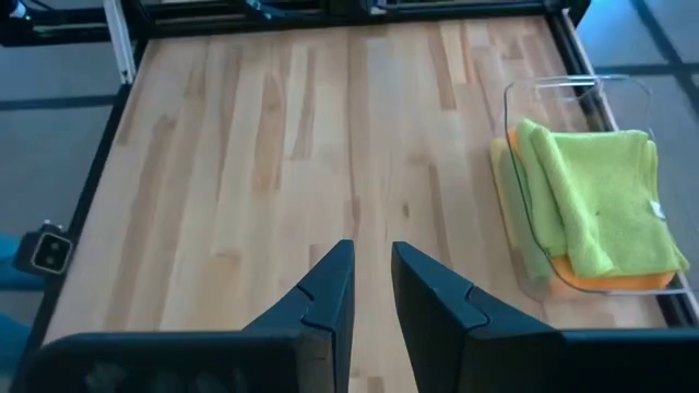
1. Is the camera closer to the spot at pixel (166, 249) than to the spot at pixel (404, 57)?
yes
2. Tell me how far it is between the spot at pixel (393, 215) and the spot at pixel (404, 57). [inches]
11.5 inches
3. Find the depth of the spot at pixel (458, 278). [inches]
3.1 inches
